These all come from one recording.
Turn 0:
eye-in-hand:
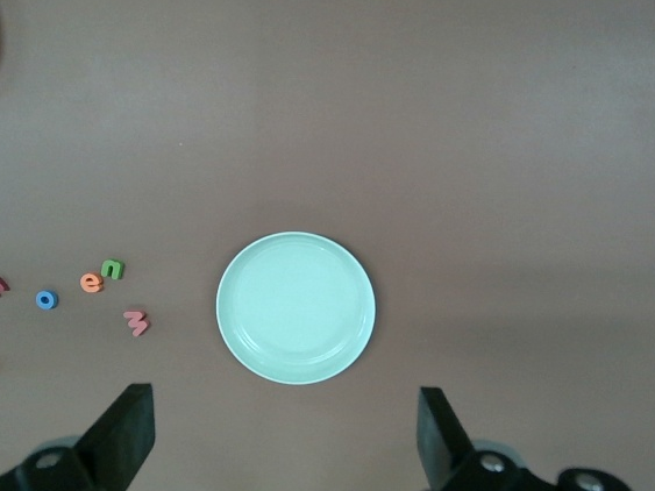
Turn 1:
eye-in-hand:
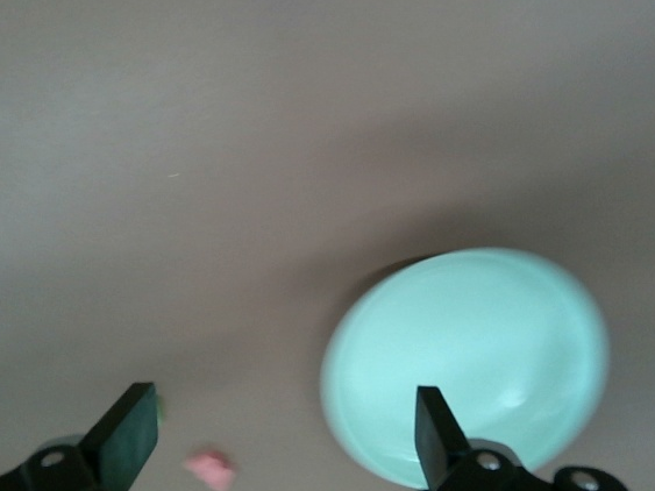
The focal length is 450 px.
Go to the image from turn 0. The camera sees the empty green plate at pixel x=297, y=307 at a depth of 58.0 cm.
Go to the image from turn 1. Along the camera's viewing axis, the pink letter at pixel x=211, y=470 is 36.2 cm out.
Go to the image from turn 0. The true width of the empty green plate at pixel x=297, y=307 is 19.9 cm.
